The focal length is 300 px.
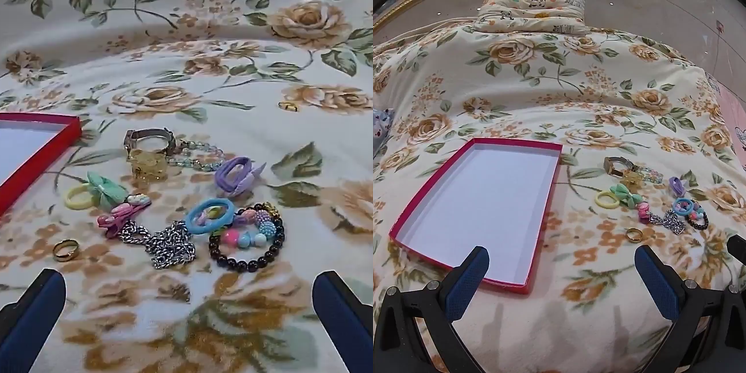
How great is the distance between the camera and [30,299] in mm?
86

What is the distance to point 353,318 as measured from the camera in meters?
0.08

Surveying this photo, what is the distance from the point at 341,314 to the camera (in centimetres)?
8.5

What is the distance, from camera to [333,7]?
0.54m

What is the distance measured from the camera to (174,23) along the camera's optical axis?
659 millimetres

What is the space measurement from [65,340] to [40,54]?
69.1cm

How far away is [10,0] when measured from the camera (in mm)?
574

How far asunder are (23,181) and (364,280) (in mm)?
343

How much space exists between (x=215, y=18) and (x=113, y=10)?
253 mm

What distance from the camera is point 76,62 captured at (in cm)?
65.8

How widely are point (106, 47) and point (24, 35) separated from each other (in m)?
0.23

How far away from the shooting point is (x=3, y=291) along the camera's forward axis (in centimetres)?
20.6

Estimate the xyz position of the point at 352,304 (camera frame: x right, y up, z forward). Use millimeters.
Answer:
(54, -39, 83)

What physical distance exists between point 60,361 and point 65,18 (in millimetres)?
739

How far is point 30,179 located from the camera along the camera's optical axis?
1.027 ft

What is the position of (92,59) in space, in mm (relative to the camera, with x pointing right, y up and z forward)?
(-228, 310, 664)

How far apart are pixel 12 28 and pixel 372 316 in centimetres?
85.2

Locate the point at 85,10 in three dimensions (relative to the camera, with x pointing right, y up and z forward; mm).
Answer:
(-250, 437, 626)
